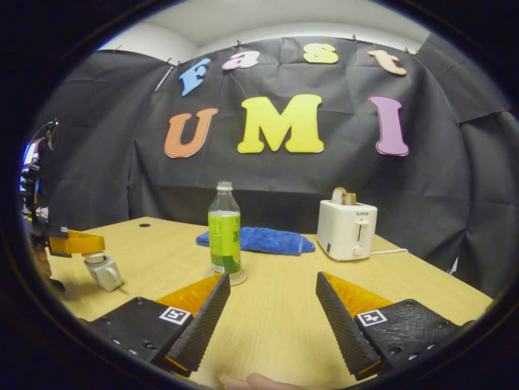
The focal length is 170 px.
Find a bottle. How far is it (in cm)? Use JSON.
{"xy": [223, 210], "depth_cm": 30.3}
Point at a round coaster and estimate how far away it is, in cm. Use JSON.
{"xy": [238, 278], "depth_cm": 31.6}
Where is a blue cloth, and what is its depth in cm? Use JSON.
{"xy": [266, 240], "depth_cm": 50.1}
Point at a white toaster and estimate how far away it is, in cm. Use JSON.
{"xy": [346, 231], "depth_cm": 40.2}
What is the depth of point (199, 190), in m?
0.741
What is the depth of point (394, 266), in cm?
34.4
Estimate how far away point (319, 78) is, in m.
0.633
